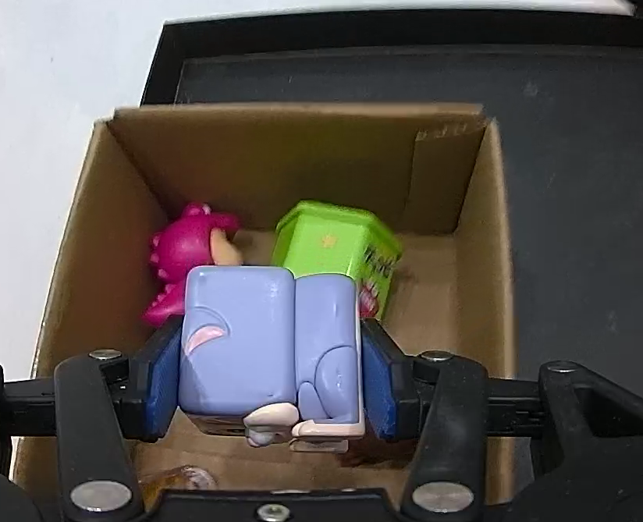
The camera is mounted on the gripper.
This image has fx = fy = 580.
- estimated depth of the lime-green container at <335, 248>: 219 mm
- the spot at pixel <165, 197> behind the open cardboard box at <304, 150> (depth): 33 mm
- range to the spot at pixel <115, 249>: 217 mm
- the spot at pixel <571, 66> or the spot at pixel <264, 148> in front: the spot at pixel <264, 148>
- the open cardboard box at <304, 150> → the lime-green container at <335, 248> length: 38 mm
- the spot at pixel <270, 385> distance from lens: 118 mm
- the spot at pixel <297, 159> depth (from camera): 220 mm
